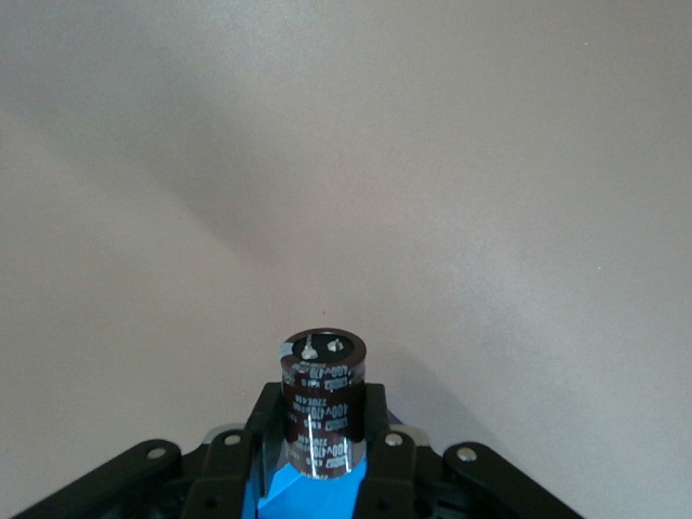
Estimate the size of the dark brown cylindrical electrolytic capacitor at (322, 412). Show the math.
Actual size ≈ 5.1 cm
Edge pixels: (322, 329), (322, 478)
Size in the image = 478 - 329 = 149 px
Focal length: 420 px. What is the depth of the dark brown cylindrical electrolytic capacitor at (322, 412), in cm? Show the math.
Distance = focal length × actual size / size in the image = 420 × 5.1 / 149 = 14.4 cm
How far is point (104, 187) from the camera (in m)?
0.272
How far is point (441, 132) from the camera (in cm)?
26.6
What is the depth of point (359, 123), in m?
0.264
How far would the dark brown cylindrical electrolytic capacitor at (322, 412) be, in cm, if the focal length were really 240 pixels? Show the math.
Distance = focal length × actual size / size in the image = 240 × 5.1 / 149 = 8.2 cm
